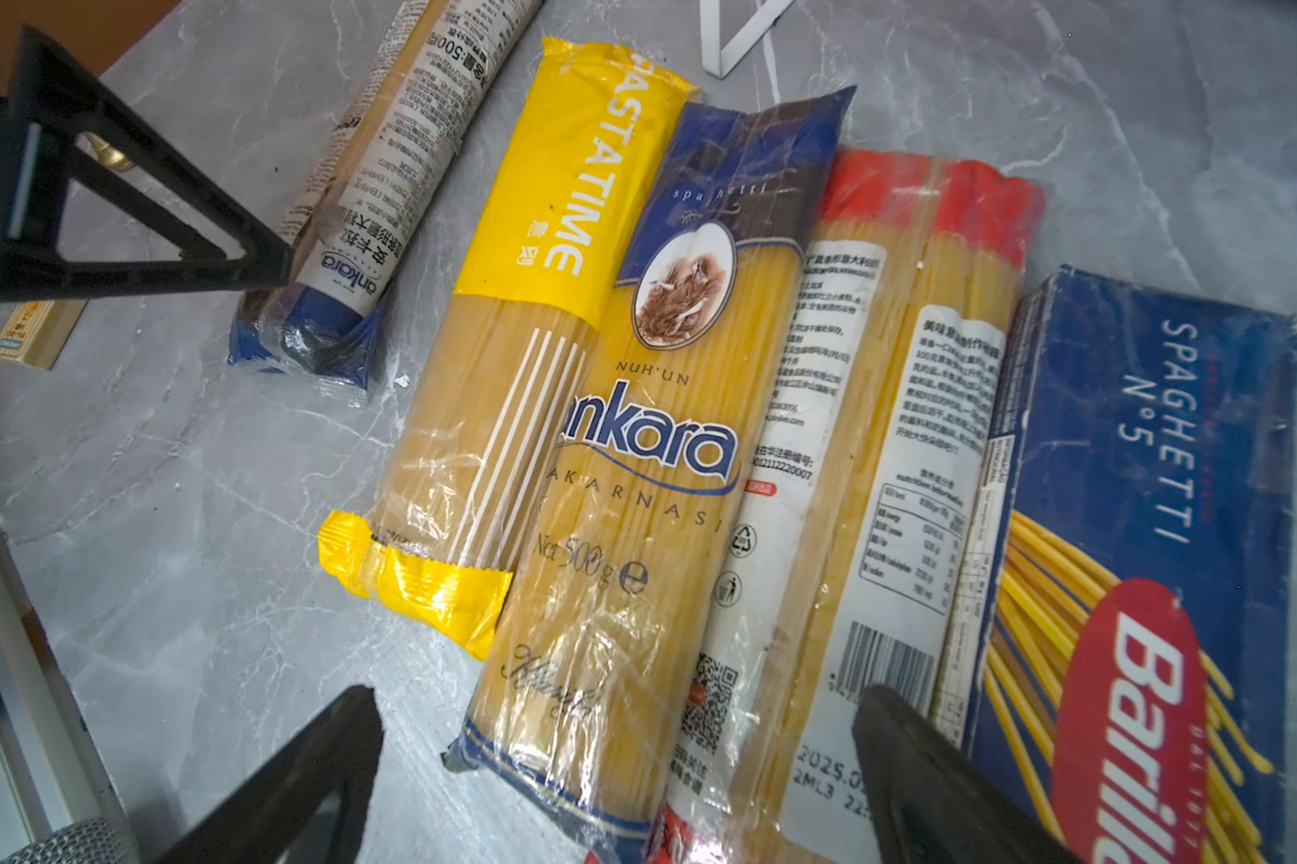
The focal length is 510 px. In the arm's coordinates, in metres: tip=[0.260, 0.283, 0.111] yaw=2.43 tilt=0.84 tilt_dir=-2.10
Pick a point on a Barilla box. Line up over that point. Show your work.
Barilla box: at (1112, 697)
Spot straight below the gripper: (658, 678)
Offset right in the image ≈ 0.115 m
Offset up in the image ≈ -0.003 m
Image right, in the arm's axes = (cos(yaw), sin(yaw)) = (cos(2.43), sin(2.43)) = (-0.757, 0.653)
Image up, in the arm's axes = (-sin(yaw), cos(yaw)) = (-0.653, -0.757)
Move = offset right * image right + offset up * image up = 0.115 * (-0.757, 0.653) + (-0.003) * (-0.653, -0.757) = (-0.085, 0.077) m
Goal = tip + move = (0.260, 0.283) + (-0.085, 0.077) = (0.175, 0.360) m
Distance to move = sqrt((-0.085)^2 + 0.077^2) = 0.115 m
Lined up before moving (within 0.02 m)? 0.115 >= 0.02, so no
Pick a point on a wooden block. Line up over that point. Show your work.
Wooden block: at (31, 339)
Spot straight below the gripper: (658, 678)
Offset right in the image ≈ -0.361 m
Offset up in the image ≈ 0.158 m
Image right, in the arm's axes = (cos(yaw), sin(yaw)) = (cos(2.43), sin(2.43)) = (-0.757, 0.653)
Image up, in the arm's axes = (-sin(yaw), cos(yaw)) = (-0.653, -0.757)
Move = offset right * image right + offset up * image up = -0.361 * (-0.757, 0.653) + 0.158 * (-0.653, -0.757) = (0.170, -0.355) m
Goal = tip + move = (0.260, 0.283) + (0.170, -0.355) = (0.430, -0.072) m
Distance to move = sqrt(0.170^2 + (-0.355)^2) = 0.394 m
Lined up before moving (within 0.02 m)? 0.394 >= 0.02, so no
